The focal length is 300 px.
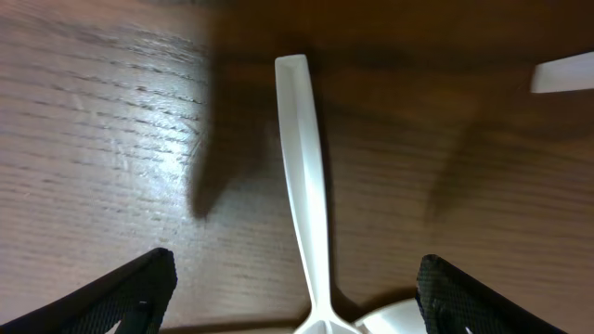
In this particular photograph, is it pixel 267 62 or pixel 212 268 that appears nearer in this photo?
pixel 267 62

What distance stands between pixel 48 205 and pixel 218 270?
64mm

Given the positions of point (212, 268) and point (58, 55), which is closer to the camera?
point (58, 55)

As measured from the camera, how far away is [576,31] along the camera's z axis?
7.4cm

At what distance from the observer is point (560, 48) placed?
0.076 m

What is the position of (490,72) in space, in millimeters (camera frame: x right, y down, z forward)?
(52, -25, 79)

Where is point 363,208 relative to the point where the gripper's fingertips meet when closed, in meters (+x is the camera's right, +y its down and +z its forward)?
(0.024, -0.020, 0.008)

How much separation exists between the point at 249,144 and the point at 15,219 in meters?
0.092

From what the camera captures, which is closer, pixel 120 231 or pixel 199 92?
pixel 199 92

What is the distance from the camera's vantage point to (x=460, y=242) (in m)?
0.111

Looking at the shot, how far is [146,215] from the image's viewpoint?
0.348 ft

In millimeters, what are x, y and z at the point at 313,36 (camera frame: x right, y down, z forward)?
(5, -32, 75)

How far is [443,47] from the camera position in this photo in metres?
0.076

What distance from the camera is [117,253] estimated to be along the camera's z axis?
0.116 metres

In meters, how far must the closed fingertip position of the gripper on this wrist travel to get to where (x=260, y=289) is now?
0.038

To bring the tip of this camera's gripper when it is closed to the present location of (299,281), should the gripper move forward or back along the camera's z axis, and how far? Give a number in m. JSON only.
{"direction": "forward", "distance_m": 0.028}

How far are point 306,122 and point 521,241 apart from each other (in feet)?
0.305

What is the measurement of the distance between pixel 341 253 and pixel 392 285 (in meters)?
0.029

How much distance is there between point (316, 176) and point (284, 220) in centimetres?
2.2

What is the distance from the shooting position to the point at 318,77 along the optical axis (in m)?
0.081

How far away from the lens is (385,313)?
12.6 centimetres

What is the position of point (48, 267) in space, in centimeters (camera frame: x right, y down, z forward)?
(-9.9, 4.1, 12.1)

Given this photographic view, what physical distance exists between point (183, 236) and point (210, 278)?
0.080ft

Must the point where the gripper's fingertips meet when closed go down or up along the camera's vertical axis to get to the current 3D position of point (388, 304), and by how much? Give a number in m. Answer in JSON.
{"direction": "down", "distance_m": 0.026}

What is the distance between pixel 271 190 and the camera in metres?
0.100
